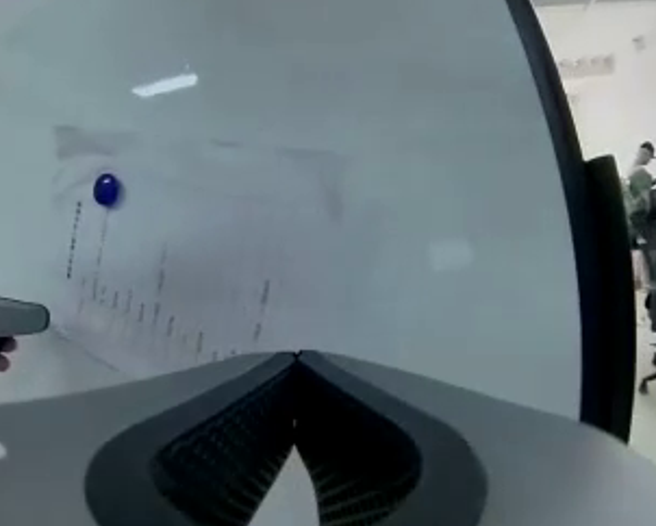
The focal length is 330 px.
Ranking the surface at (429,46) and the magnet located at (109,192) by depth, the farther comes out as the magnet located at (109,192).
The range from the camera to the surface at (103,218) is 255 mm.
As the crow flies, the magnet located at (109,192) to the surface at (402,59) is 268 mm.
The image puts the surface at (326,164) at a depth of 220 mm.
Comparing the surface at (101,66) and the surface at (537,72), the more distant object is the surface at (101,66).
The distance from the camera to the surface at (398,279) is 216 mm.
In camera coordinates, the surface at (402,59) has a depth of 205 mm.
